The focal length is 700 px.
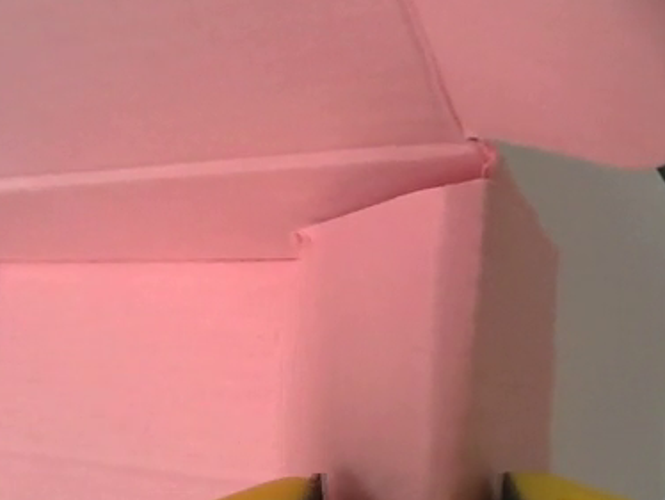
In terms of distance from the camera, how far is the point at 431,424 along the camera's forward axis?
0.279 ft

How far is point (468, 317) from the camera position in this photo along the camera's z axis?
0.09 meters

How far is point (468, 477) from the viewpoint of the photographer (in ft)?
0.28

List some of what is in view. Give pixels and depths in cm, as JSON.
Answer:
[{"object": "end wall", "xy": [397, 353], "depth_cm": 9.1}]

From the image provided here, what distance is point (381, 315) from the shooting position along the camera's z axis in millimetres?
95

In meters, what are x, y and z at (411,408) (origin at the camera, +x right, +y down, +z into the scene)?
(0.010, 0.020, 0.087)

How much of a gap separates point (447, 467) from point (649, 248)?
92mm

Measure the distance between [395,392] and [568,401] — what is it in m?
0.08

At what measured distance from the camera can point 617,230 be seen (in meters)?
0.15

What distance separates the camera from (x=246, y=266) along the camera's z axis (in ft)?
0.52

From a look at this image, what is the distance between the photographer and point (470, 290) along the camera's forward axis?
87 millimetres

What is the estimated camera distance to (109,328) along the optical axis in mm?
170

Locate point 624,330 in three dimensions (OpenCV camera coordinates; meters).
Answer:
(0.066, 0.018, 0.153)
